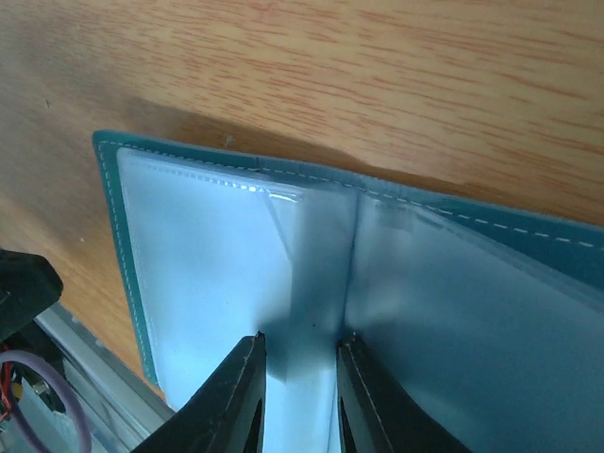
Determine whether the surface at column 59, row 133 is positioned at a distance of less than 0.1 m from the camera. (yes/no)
no
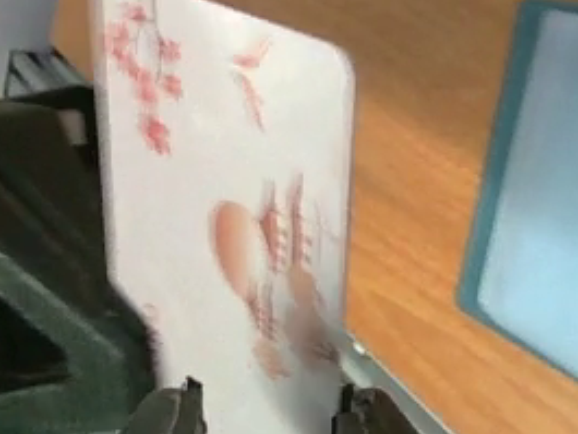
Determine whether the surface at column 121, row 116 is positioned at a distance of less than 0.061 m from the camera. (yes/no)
no
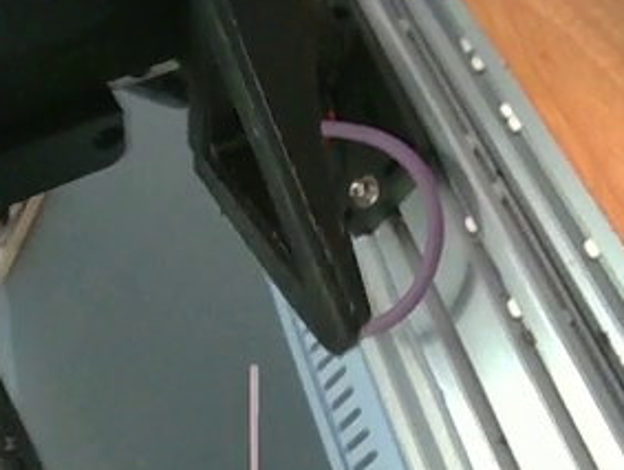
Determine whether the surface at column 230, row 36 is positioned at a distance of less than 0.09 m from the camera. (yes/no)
no
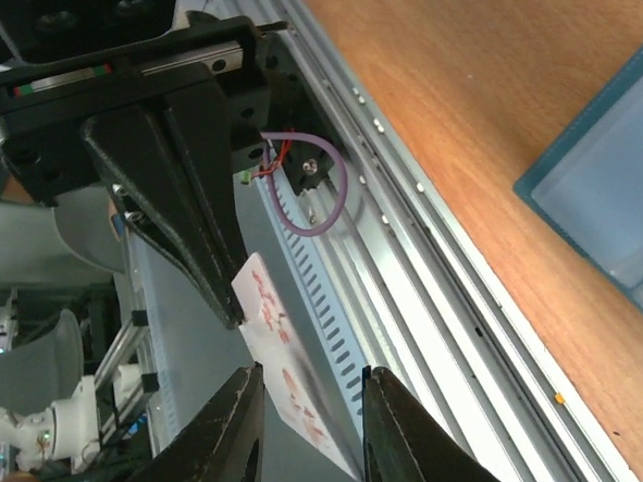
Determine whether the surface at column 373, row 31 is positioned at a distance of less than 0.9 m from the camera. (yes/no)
yes
